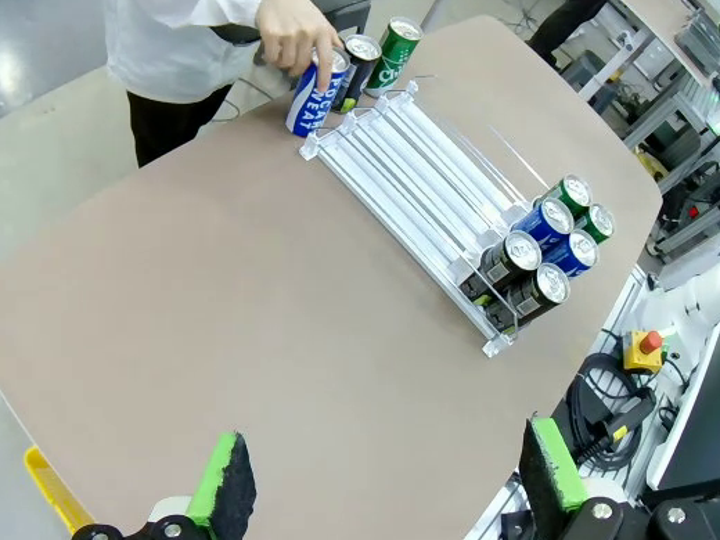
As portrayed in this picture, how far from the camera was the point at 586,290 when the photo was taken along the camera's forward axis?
30.29 inches

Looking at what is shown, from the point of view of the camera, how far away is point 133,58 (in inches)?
28.53

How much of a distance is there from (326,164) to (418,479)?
0.425 m

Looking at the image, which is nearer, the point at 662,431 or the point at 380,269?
the point at 380,269

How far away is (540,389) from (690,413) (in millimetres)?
522

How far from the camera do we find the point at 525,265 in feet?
1.836

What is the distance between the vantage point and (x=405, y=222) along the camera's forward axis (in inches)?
26.56

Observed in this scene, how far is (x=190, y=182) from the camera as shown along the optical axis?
1.947 feet

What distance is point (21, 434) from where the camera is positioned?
1.077 metres

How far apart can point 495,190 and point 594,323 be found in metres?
0.268

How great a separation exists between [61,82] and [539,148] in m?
1.689

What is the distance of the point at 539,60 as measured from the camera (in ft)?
3.422

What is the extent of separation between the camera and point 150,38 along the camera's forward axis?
2.226 feet

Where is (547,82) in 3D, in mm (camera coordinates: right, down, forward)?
(416, -419, 1010)

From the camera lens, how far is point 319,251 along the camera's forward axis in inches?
24.30

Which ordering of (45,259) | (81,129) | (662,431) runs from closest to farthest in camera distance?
(45,259) < (662,431) < (81,129)

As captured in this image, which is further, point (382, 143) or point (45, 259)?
point (382, 143)

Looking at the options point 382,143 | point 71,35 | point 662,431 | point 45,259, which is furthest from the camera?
point 71,35

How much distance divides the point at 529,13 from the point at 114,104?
2697mm

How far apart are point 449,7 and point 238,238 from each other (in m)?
2.601

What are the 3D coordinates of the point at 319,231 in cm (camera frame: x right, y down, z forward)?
(-5.1, -4.8, 62.9)

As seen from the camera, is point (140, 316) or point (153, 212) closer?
point (140, 316)

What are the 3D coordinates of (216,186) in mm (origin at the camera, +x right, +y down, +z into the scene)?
(-178, -106, 604)
